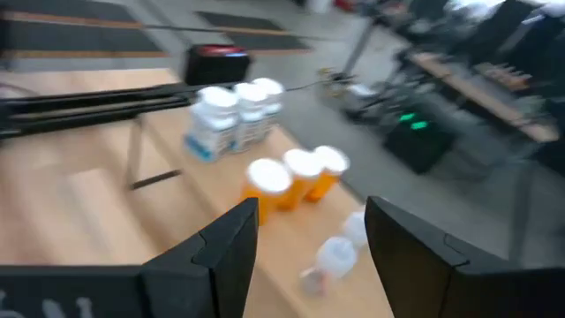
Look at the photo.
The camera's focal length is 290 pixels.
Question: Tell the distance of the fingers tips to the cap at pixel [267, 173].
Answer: ~202 mm

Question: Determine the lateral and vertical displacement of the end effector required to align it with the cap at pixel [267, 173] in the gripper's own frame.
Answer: 30 mm to the left, 65 mm down

